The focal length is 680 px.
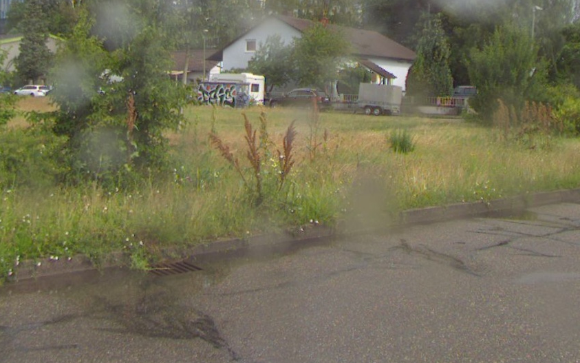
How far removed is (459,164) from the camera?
1209 cm

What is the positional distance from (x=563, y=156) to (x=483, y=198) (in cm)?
401

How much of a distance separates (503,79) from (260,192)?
19.9 m

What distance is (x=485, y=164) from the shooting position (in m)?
12.0

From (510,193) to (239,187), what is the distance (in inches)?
179

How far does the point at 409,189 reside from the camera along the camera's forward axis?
9.41 meters

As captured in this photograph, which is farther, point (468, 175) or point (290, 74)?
point (290, 74)

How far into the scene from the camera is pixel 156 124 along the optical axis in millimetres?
9854

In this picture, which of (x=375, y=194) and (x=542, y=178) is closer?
(x=375, y=194)

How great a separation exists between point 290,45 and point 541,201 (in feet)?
149

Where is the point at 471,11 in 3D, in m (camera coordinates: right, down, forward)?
(19.21, -17.53, 73.96)

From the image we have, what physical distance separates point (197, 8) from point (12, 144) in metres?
10.00

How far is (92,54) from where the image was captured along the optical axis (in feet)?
29.7

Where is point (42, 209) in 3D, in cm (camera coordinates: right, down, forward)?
(-242, 27, 645)

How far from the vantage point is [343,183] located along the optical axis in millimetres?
9018

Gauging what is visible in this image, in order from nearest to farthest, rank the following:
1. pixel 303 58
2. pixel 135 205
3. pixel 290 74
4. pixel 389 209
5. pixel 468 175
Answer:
1. pixel 135 205
2. pixel 389 209
3. pixel 468 175
4. pixel 303 58
5. pixel 290 74

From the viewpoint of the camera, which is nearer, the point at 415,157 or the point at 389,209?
the point at 389,209

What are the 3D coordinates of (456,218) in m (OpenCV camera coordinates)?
(2.07, 0.41, 9.04)

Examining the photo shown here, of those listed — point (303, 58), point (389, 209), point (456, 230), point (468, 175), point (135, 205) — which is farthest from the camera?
point (303, 58)

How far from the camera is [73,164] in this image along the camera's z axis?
27.7 ft

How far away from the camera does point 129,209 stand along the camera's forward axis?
704 centimetres

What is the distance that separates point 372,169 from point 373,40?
190ft

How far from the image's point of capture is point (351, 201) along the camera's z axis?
8556 millimetres
